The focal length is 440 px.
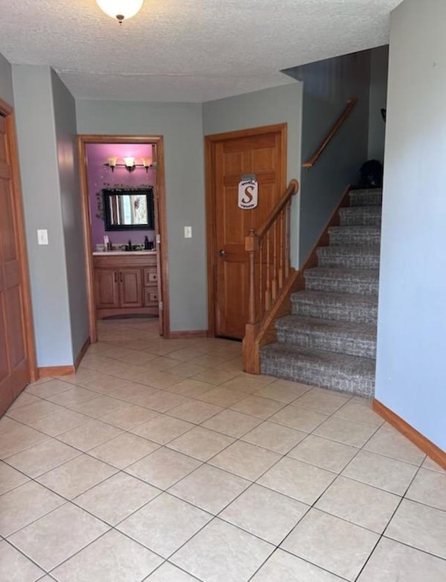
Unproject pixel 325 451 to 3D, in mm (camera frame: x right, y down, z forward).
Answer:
(547, 861, 2350)

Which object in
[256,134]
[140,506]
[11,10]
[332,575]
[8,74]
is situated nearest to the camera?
[332,575]

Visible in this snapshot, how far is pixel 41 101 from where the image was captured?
3.22 metres

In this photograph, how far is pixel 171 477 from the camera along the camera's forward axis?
212 cm

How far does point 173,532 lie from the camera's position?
1.75 metres

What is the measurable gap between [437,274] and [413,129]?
80cm

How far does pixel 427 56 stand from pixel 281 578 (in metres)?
2.42

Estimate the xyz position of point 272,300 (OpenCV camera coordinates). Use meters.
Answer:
(0.42, 0.08, 3.79)

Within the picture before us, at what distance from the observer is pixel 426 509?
187cm

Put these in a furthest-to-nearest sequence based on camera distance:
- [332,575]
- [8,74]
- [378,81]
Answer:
[378,81] → [8,74] → [332,575]

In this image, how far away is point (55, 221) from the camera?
337 centimetres

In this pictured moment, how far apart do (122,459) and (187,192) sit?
9.43 ft

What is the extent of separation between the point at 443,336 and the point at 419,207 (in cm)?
68

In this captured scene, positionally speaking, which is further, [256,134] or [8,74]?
[256,134]

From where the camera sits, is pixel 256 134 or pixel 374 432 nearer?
pixel 374 432

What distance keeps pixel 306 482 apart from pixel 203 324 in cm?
273

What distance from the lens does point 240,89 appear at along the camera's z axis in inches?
154

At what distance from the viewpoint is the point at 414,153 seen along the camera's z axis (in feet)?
7.63

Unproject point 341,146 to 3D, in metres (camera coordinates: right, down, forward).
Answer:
(1.23, -1.50, 4.54)

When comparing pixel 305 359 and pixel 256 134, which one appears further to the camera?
pixel 256 134

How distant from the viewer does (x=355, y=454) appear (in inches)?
91.0

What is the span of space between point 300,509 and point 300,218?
2583 mm

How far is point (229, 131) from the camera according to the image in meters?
4.21
